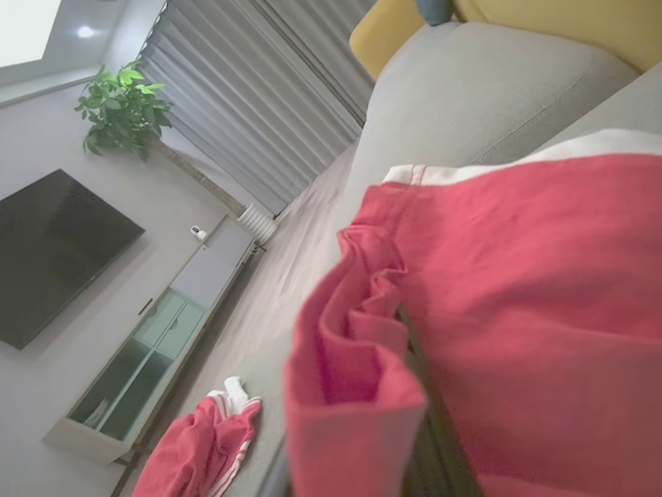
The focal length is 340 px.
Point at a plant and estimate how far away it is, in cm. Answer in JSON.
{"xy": [121, 105], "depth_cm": 270.7}
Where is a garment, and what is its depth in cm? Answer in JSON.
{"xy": [192, 466], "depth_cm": 31.5}
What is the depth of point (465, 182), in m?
0.13
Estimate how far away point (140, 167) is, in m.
3.08
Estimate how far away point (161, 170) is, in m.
3.25
